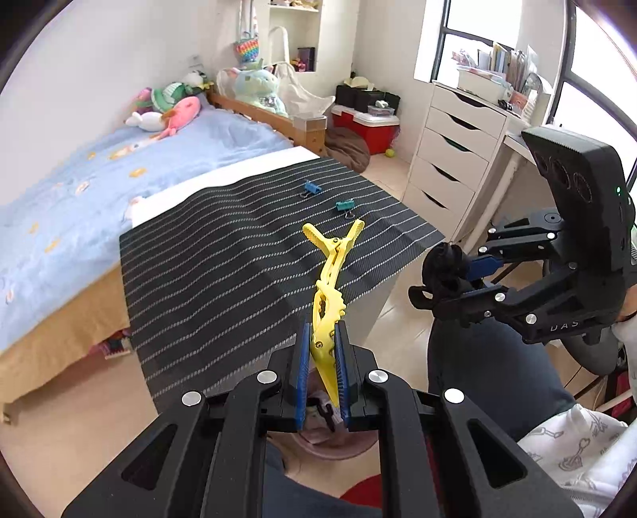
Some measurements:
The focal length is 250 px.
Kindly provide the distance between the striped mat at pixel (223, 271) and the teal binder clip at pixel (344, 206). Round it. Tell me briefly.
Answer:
Approximately 20 cm.
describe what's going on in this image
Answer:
A black gripper holds a yellow clip-like tool in front of a striped cloth in a bedroom, with another gripper device at the right.
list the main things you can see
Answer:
bed, plush toys, striped cloth, binder clips, yellow clamp, drawers, gripper
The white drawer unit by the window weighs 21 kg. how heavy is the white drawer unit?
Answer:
The white drawer unit weighs 21 kg.
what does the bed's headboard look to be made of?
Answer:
It looks like it's made of wood.
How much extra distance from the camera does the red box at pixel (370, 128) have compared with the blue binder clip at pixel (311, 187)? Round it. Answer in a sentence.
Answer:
I'd say 101 cm.
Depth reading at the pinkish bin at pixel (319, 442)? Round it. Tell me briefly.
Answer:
Maybe 50 cm.
